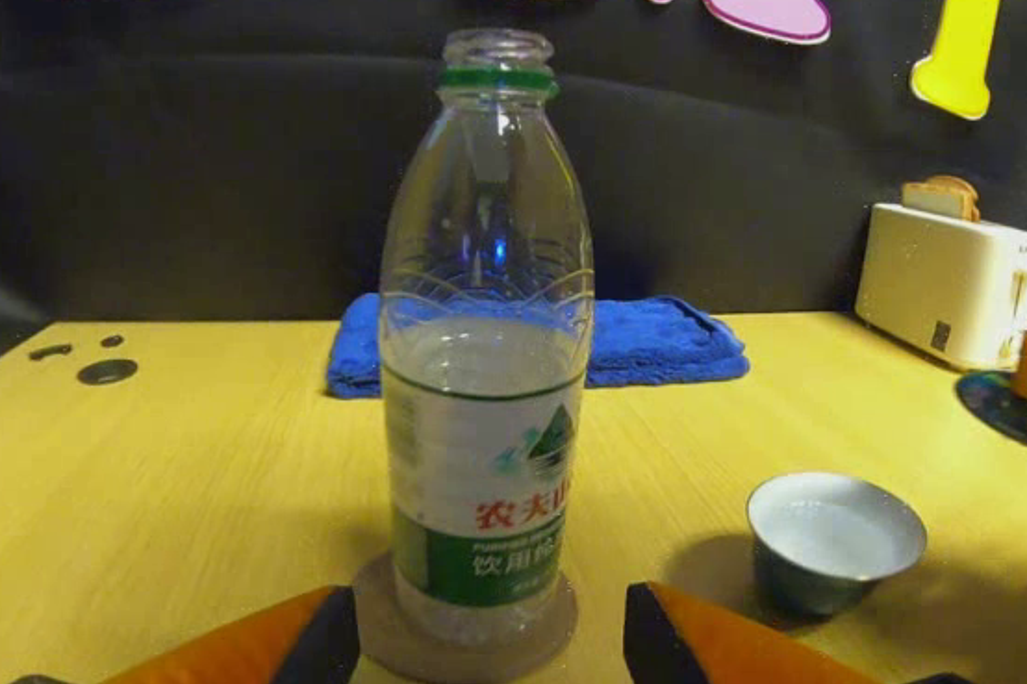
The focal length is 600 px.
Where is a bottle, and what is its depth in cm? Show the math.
Location: (486, 340)
Edges: (379, 351), (588, 365)
Span in pixels = √((588 - 379)² + (365 - 351)²) = 209 px
True span ≈ 5.7 cm
Distance from the camera = focal length · true span / span in pixels = 600 · 5.7 / 209 = 16.4 cm
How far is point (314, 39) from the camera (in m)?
0.401
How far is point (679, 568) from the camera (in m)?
0.246
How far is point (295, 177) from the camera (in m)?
0.462
